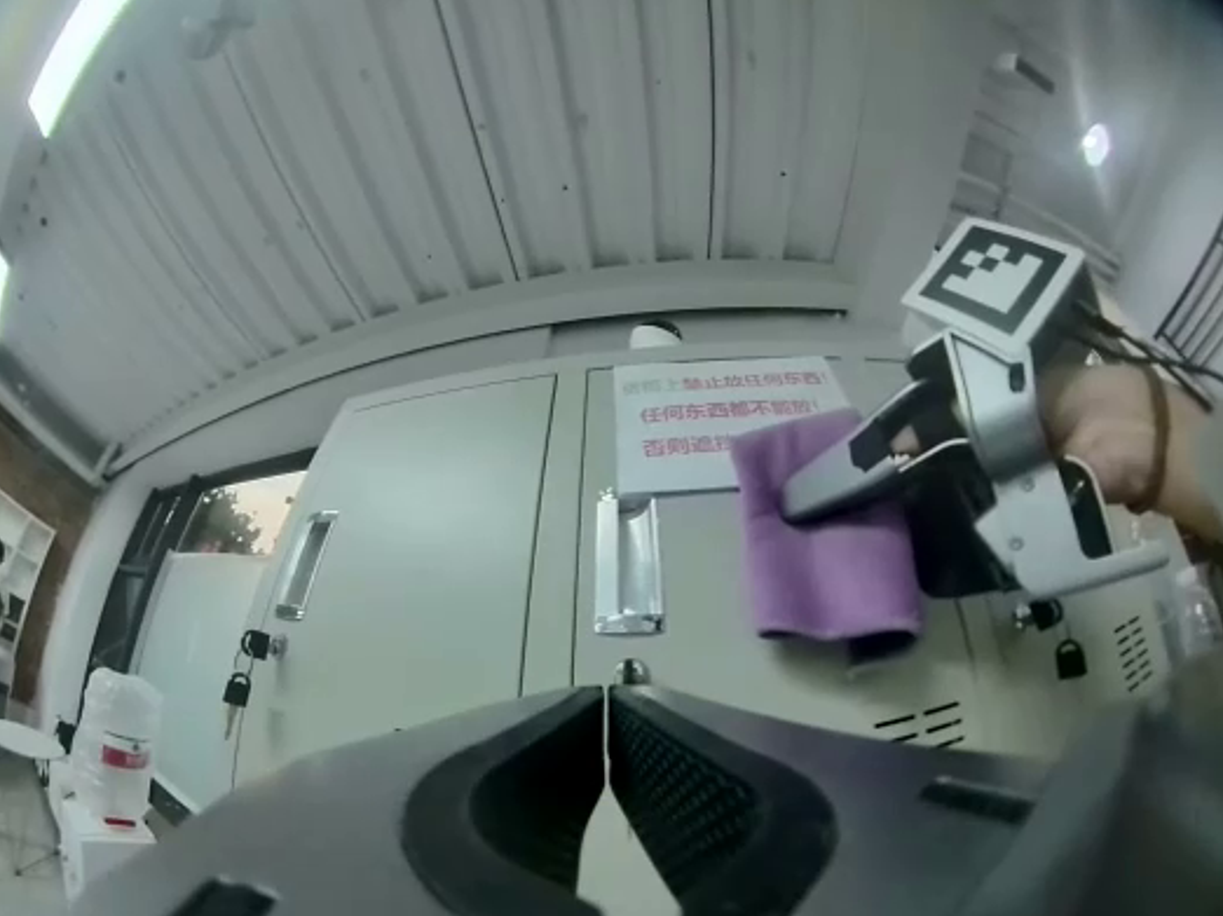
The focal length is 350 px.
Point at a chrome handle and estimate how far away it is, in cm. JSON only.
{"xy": [626, 563], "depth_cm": 22.9}
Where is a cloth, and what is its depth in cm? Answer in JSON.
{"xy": [828, 528], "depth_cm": 17.4}
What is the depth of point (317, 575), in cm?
25.9
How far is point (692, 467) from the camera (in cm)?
25.8
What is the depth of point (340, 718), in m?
0.194
